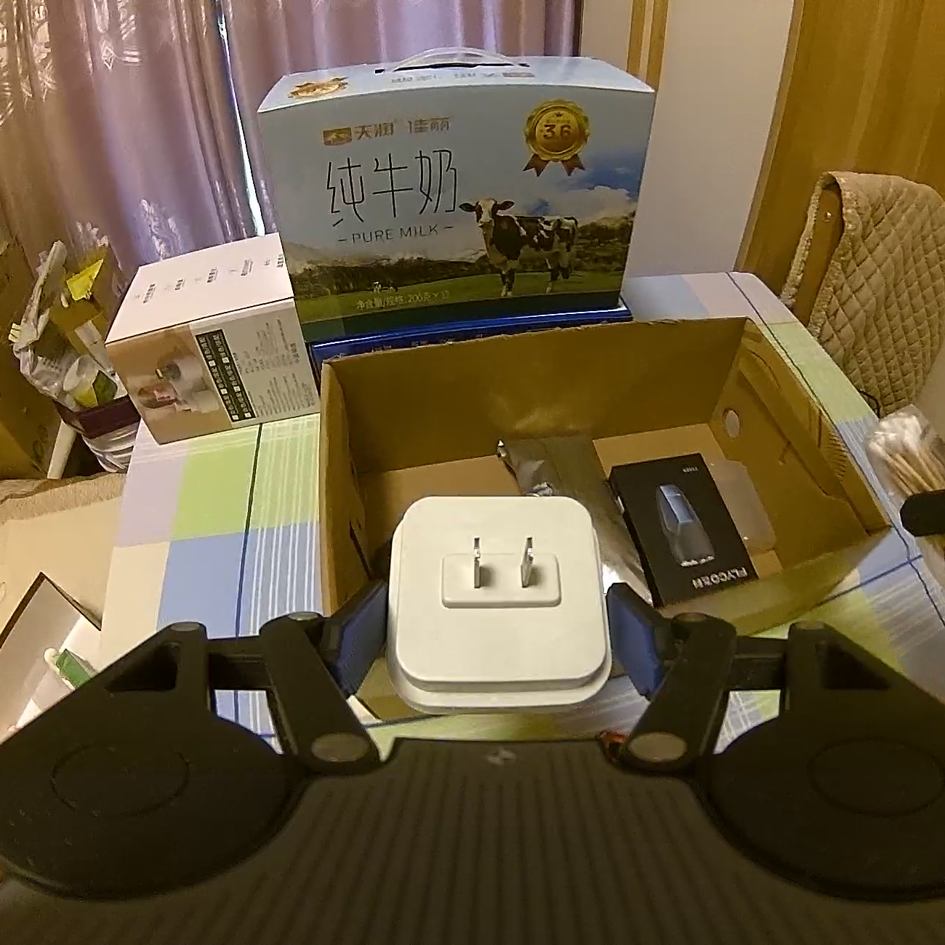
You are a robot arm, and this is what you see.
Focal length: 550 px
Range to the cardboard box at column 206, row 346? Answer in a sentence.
It's roughly 40.3 cm from the lens.

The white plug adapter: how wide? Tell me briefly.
Around 5.6 cm across.

